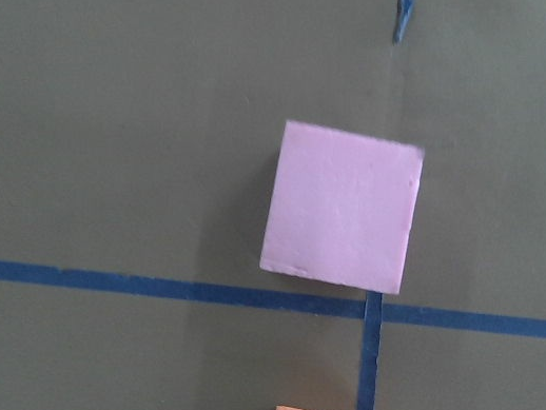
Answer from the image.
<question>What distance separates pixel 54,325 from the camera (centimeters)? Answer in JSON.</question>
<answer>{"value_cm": 29.4}</answer>
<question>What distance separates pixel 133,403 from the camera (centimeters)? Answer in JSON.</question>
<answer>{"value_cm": 29.1}</answer>
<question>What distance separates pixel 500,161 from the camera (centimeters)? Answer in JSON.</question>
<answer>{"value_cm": 30.1}</answer>
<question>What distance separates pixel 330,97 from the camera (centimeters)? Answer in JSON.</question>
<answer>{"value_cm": 30.6}</answer>
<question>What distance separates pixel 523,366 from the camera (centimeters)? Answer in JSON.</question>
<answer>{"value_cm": 28.9}</answer>
